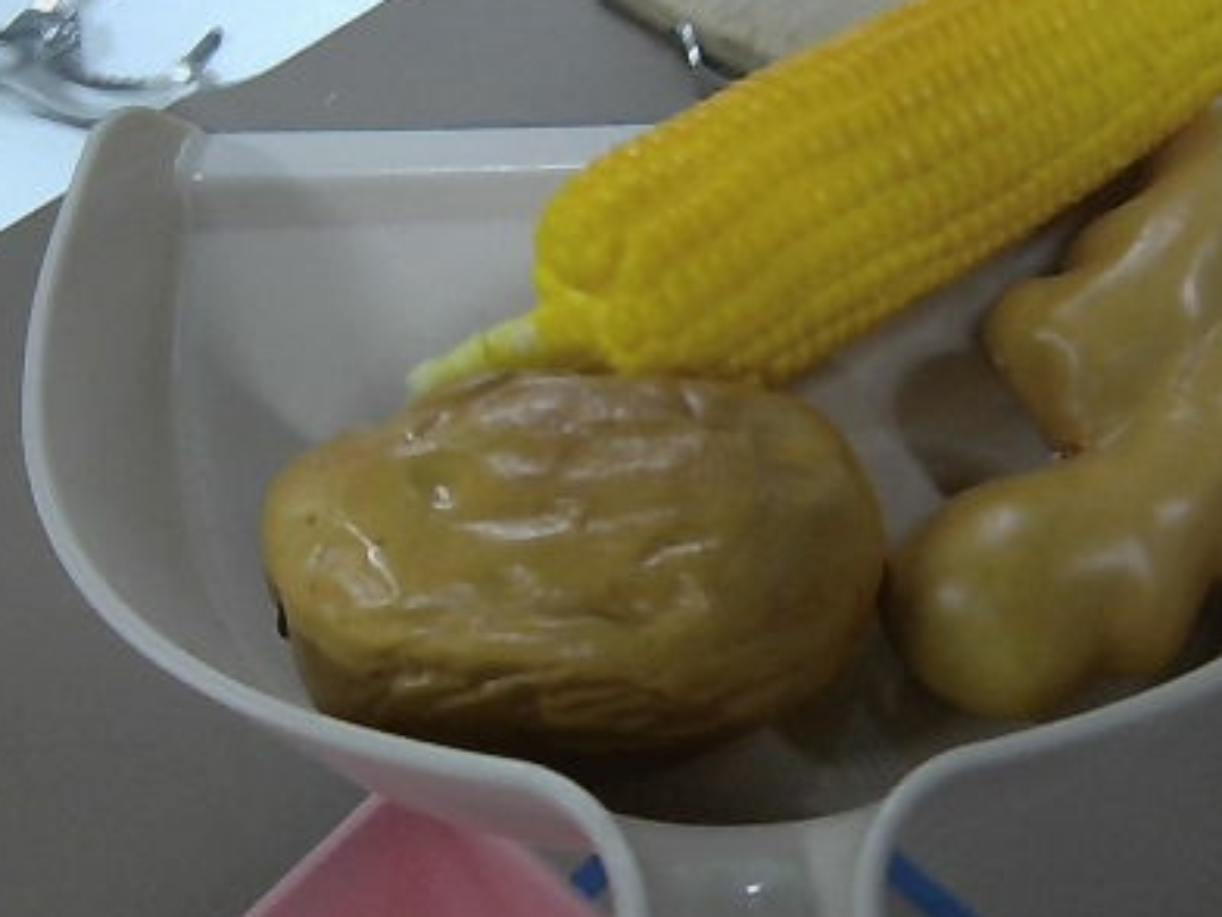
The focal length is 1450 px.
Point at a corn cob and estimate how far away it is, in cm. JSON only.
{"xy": [774, 219], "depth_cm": 20.8}
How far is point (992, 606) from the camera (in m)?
0.20
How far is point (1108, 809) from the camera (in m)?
0.44
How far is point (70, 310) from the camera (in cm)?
21.0
